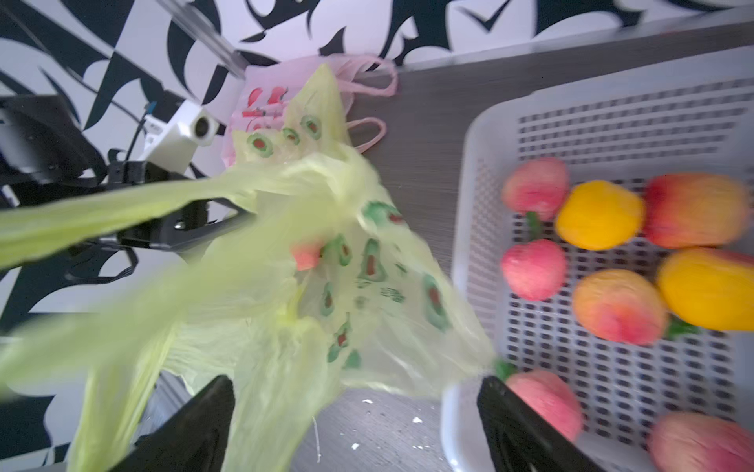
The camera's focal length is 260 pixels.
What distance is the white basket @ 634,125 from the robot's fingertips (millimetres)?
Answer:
339 millimetres
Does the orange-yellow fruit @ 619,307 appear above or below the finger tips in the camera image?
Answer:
Above
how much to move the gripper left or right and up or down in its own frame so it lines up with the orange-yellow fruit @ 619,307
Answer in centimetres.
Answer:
Right by 22.4 centimetres, down by 6.6 centimetres
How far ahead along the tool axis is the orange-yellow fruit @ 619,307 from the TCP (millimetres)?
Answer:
121 millimetres
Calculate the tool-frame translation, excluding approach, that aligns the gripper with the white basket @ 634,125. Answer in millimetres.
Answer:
Right by 258 millimetres, up by 65 millimetres
